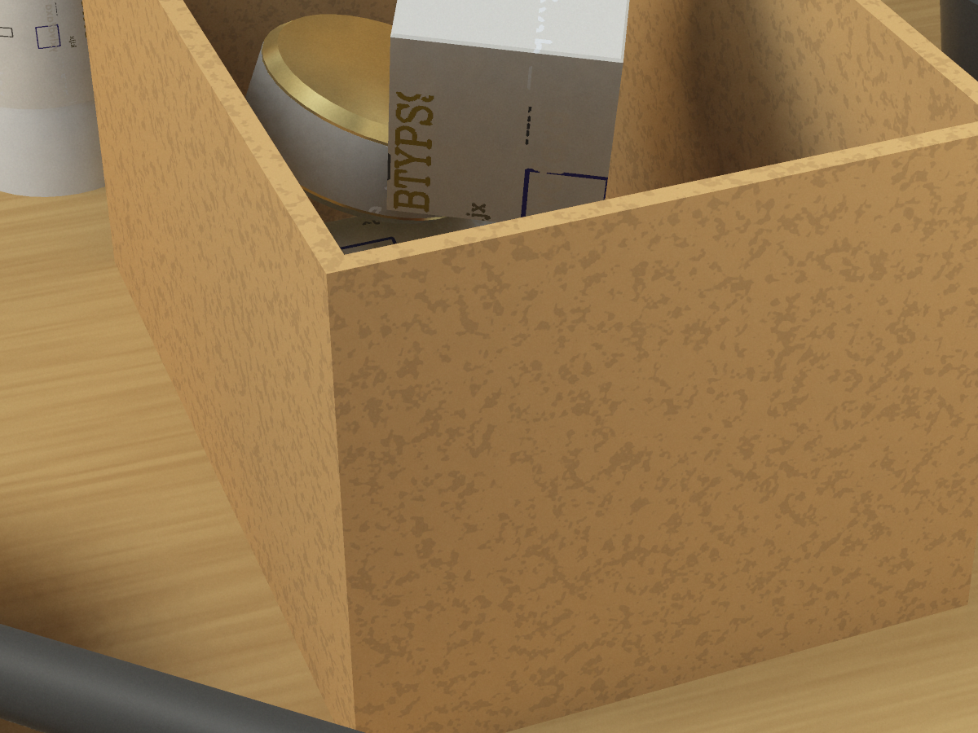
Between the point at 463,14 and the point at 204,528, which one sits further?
the point at 204,528

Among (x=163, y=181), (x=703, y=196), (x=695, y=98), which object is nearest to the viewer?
(x=703, y=196)

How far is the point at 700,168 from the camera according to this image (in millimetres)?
850

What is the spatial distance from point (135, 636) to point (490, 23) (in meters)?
0.218

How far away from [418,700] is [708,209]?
16.7 centimetres

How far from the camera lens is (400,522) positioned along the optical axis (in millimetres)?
639

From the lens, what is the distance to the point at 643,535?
2.213 ft

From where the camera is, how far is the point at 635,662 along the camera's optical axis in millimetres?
701

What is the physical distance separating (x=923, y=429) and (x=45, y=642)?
26.8 cm

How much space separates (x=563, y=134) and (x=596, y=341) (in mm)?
101

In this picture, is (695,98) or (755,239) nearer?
(755,239)

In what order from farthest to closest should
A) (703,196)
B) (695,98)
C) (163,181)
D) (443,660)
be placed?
(695,98)
(163,181)
(443,660)
(703,196)

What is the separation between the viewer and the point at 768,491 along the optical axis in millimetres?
683

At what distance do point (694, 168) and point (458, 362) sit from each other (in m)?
0.261

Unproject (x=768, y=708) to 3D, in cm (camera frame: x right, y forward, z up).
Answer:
(8.3, 70.4, -10.1)

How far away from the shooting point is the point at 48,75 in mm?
928

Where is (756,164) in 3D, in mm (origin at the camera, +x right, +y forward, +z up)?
(90, 803, 68)

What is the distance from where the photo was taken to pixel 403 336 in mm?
607

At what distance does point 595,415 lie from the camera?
644mm

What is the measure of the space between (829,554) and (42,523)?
26.0cm

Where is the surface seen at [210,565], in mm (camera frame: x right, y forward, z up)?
(-89, 763, -64)

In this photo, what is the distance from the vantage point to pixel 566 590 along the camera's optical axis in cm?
67.5
